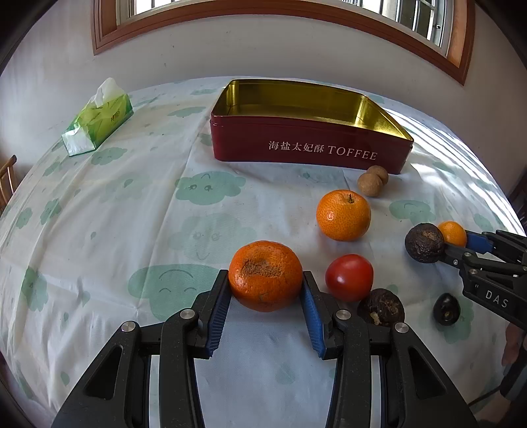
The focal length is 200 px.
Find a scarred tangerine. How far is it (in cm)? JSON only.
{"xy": [265, 276], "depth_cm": 9.9}
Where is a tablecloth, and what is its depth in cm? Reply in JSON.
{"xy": [131, 214], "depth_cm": 15.7}
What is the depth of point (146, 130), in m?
0.260
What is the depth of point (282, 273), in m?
0.101
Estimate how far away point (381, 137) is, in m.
0.178
